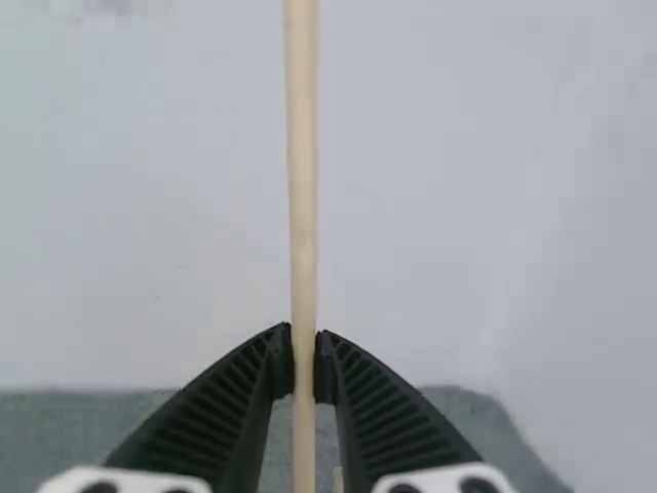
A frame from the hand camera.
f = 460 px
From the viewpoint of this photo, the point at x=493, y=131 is 47.5 cm away.
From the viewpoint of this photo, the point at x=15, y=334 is 41.1 cm away.
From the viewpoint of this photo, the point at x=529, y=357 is 55.4 cm away.
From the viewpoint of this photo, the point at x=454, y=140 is 46.5 cm away.
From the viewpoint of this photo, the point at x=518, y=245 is 54.8 cm away.
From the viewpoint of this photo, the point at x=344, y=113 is 42.1 cm away.
